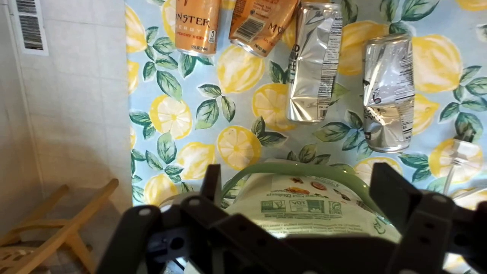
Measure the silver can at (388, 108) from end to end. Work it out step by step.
True size ≈ 15.1 cm
Opposite edges: (388, 35), (389, 152)
Apparent size = sqrt((389 - 388)^2 + (152 - 35)^2) = 117 px
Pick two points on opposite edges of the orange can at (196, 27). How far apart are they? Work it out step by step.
True size ≈ 5.5 cm
Opposite edges: (175, 27), (217, 28)
Apparent size = sqrt((217 - 175)^2 + (28 - 27)^2) = 42 px
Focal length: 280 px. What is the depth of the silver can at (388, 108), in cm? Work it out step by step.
Distance = focal length * true size / apparent size = 280 * 15.1 / 117 = 36.1 cm
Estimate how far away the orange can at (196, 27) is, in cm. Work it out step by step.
Distance = focal length * true size / apparent size = 280 * 5.5 / 42 = 36.7 cm
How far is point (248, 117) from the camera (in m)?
0.444
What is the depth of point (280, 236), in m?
0.262
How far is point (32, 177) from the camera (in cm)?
142.8
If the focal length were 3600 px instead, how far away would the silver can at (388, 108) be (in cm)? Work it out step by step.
Distance = focal length * true size / apparent size = 3600 * 15.1 / 117 = 464.6 cm
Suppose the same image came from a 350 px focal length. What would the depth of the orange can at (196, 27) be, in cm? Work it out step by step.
Distance = focal length * true size / apparent size = 350 * 5.5 / 42 = 45.8 cm
